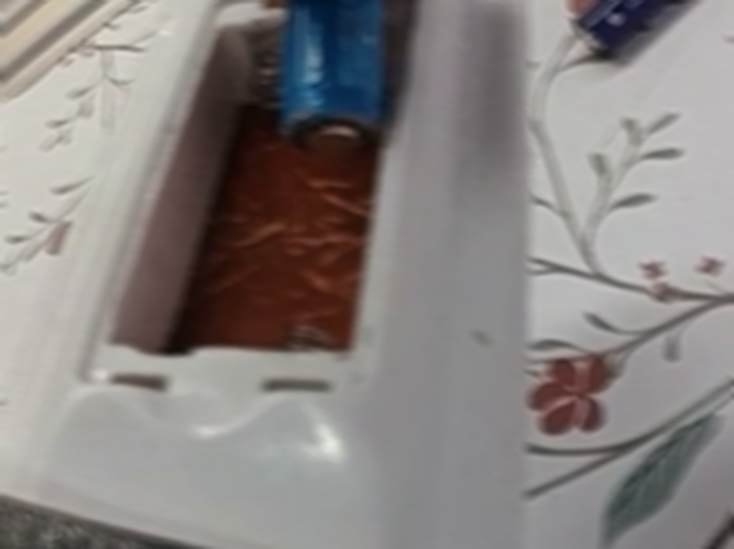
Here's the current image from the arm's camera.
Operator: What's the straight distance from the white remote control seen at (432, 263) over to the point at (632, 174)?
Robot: 10.4 cm
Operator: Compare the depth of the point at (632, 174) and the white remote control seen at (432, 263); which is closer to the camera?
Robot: the white remote control seen at (432, 263)
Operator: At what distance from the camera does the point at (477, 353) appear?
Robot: 7.3 cm
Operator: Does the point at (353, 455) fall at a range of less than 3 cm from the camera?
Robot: no
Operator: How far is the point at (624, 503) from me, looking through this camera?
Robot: 14.2 cm
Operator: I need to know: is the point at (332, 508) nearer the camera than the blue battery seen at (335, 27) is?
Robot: yes
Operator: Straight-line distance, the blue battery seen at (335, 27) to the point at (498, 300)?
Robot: 3.2 cm
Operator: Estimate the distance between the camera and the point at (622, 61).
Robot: 18.0 cm
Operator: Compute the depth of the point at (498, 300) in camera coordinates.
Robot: 7.8 cm
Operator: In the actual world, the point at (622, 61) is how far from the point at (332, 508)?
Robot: 14.5 cm
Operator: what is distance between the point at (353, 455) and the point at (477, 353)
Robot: 1.5 cm
